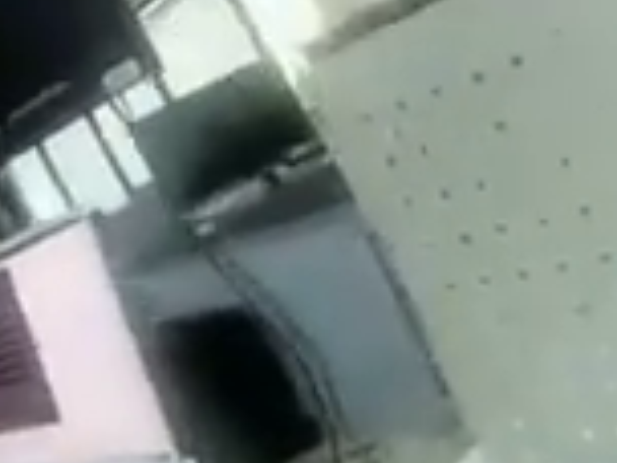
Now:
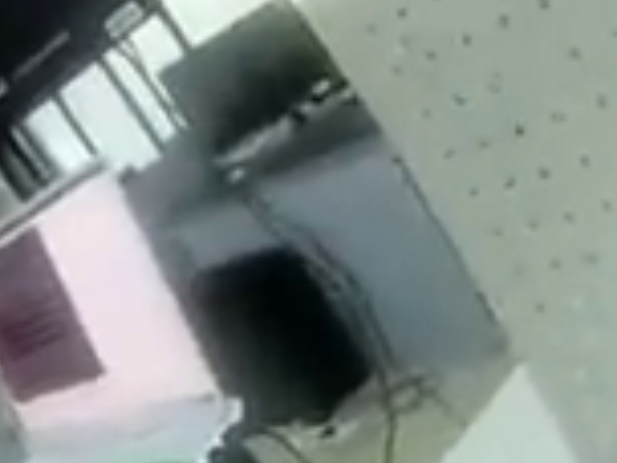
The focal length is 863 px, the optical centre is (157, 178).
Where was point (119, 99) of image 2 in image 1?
[97, 145]
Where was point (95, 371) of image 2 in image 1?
[50, 417]
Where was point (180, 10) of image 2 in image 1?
[165, 59]
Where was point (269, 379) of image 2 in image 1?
[221, 436]
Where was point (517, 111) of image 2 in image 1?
[502, 209]
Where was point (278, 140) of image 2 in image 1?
[248, 199]
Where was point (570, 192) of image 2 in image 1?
[545, 293]
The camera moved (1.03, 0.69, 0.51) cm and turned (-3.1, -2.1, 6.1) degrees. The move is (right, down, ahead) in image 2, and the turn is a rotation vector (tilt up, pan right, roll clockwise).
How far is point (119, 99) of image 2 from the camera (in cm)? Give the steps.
Same point in image 1: (97, 145)
Lens distortion: small
With the camera's turn undone = (97, 145) rotated by (3.1, 2.1, -6.1) degrees = (123, 103)
Disparity in x = 123 − 119 = 4 px, too small to triangulate
Estimated depth ≈ 595.4 cm
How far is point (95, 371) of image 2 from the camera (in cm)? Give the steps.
Same point in image 1: (50, 417)
Lens distortion: too large to triangulate
Estimated depth ≈ 80.7 cm
